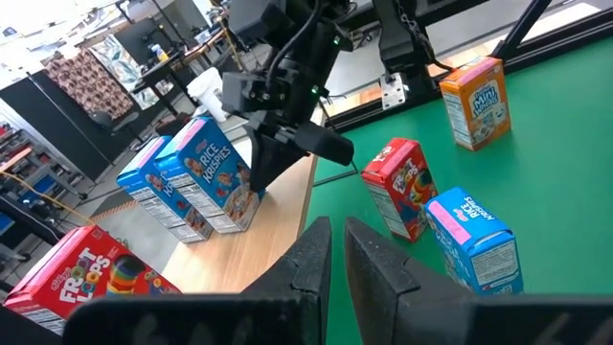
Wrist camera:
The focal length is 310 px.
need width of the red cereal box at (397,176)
~80 millimetres.
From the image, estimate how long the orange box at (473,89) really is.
~127 millimetres.
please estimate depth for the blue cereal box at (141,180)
~339 millimetres.
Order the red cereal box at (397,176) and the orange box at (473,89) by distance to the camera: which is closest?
The red cereal box.
